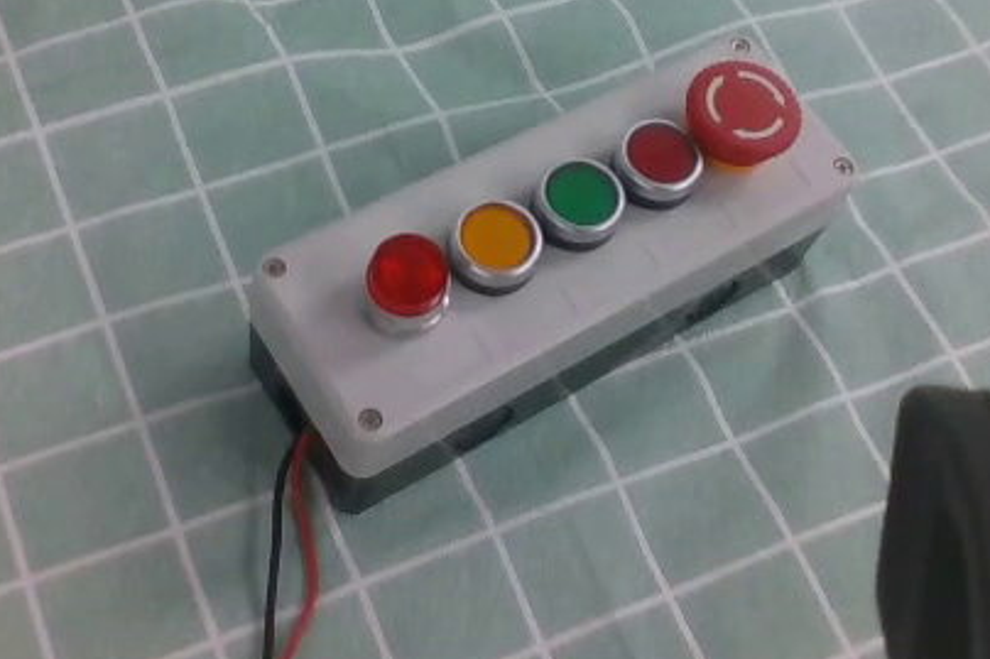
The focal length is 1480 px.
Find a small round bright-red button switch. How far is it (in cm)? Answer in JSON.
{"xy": [743, 111], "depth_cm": 48.9}
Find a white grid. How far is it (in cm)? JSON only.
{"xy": [738, 442], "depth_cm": 51.9}
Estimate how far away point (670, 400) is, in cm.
52.3
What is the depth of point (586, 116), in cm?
50.5
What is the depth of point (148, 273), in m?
0.53
